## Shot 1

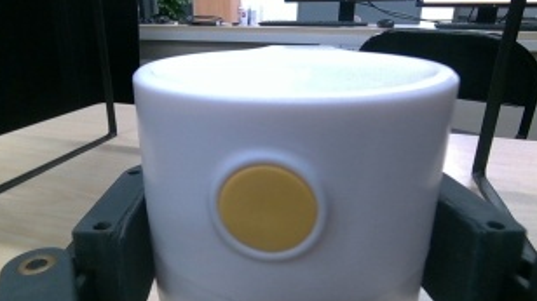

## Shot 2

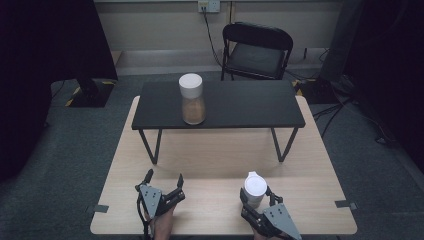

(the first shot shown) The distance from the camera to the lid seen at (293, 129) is 5 cm.
